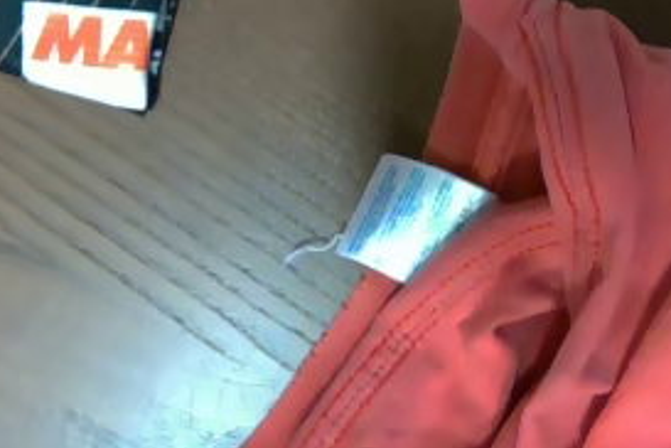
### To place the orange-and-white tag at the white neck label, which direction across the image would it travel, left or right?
right

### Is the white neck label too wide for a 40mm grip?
no

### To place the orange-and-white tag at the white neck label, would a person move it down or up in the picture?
down

